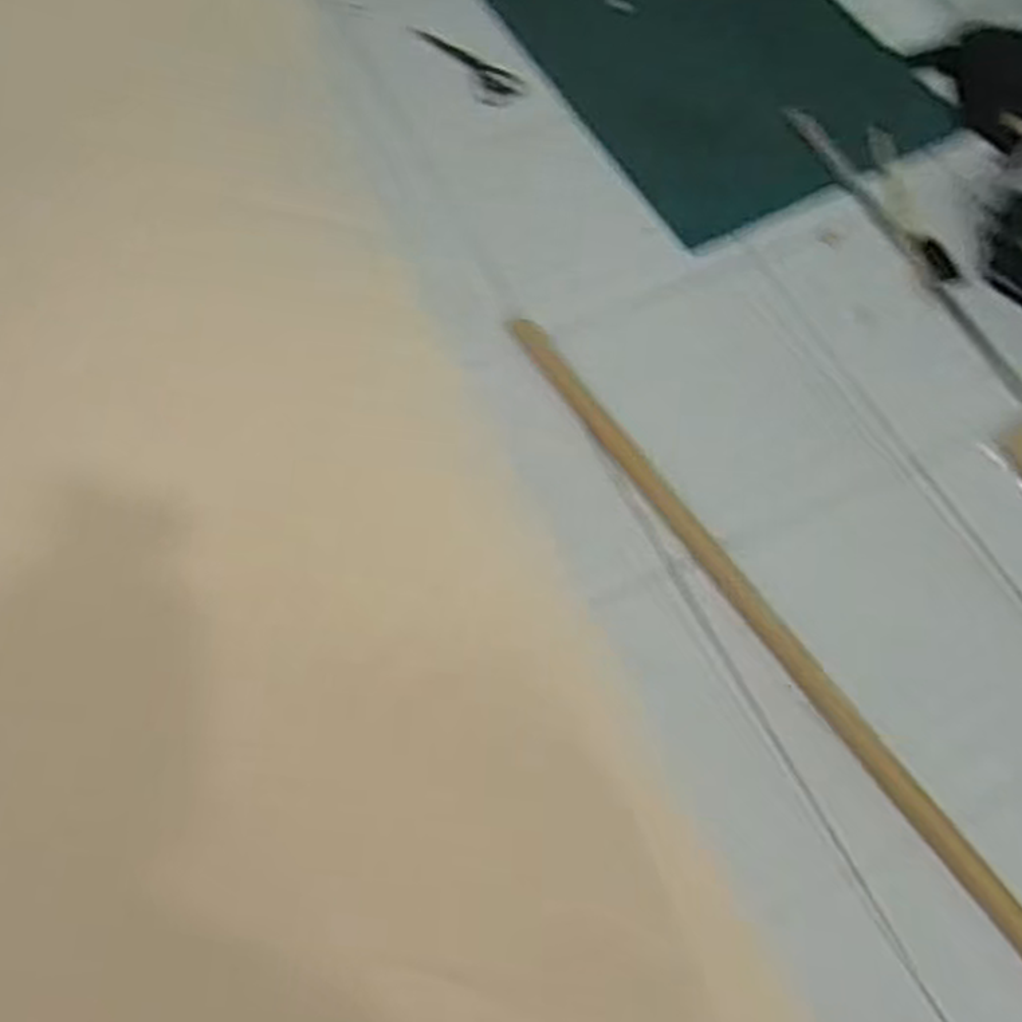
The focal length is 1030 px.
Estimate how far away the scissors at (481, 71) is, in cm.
188.1
